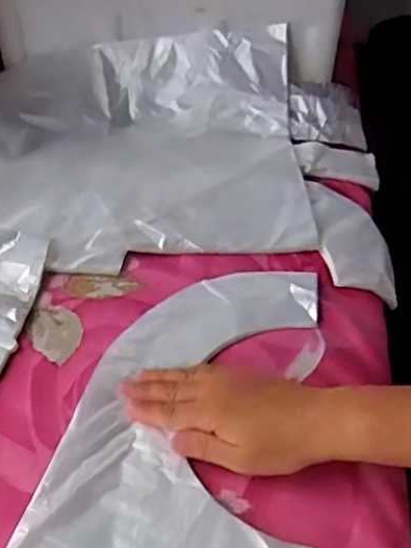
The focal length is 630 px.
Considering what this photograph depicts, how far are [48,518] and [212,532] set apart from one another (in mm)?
107

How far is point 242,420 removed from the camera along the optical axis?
0.411 metres

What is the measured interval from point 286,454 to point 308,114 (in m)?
0.433

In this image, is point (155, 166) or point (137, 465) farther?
point (155, 166)

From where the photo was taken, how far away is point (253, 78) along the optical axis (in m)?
0.709

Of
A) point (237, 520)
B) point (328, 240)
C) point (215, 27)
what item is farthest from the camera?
point (215, 27)

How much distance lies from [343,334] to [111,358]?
0.626 ft

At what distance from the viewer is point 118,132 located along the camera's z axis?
0.710 metres

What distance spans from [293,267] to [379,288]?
7.6 centimetres

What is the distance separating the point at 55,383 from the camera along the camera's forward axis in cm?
48.6

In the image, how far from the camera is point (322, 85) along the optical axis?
71.5 centimetres

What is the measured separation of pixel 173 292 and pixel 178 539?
0.749 feet

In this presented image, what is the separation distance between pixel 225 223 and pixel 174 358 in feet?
0.575

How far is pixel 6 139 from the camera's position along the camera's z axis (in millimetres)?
683

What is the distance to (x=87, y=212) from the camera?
60.4 cm

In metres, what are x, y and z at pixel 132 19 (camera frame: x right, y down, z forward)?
(-0.080, -0.276, 0.707)

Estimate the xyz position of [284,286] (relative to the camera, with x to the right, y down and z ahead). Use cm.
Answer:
(6.8, 1.2, 55.7)

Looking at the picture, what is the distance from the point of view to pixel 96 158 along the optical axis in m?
0.667

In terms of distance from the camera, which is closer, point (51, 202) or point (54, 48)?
point (51, 202)

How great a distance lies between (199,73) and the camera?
710mm

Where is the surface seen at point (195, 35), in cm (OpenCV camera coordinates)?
(-1.2, -25.8, 71.0)

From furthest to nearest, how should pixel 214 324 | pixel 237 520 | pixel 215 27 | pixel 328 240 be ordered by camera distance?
1. pixel 215 27
2. pixel 328 240
3. pixel 214 324
4. pixel 237 520
